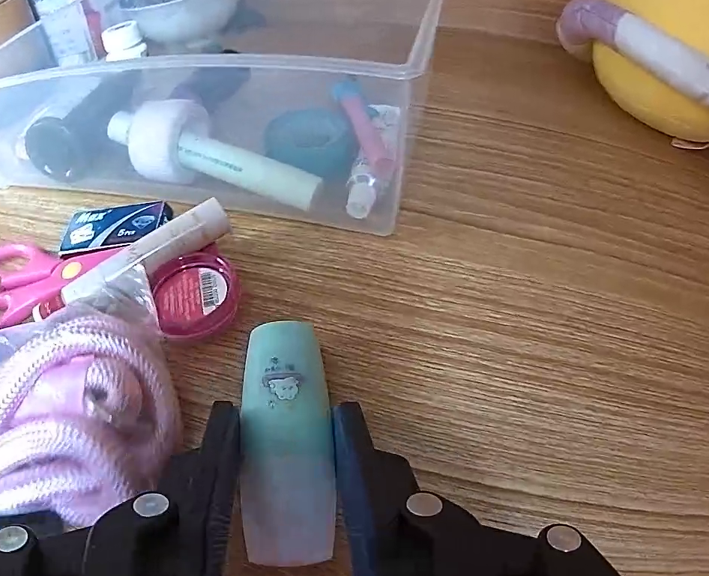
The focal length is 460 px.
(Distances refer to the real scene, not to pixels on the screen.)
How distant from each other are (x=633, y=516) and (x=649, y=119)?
0.228 metres

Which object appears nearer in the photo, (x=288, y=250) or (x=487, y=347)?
(x=487, y=347)

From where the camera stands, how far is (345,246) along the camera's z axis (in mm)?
180

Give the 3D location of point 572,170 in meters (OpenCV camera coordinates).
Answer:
(0.114, -0.060, 0.216)

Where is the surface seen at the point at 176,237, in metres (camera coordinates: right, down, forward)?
(-0.062, -0.018, 0.153)

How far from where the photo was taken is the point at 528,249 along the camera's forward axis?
0.179m

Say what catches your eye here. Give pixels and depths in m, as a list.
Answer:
- desk (590, 332): 0.153 m
- mint tube (287, 444): 0.108 m

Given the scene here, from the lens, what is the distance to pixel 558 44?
1.089 feet

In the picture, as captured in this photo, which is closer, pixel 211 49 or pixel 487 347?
pixel 487 347

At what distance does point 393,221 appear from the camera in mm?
176

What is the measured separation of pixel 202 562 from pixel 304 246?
133 mm

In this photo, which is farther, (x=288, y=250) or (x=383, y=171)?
(x=288, y=250)

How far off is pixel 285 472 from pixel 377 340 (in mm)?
60

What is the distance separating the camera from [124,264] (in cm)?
14.9

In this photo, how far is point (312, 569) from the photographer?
104mm

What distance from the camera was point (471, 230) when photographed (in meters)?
0.186

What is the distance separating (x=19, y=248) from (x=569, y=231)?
250 mm

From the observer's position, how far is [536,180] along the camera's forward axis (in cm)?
21.0
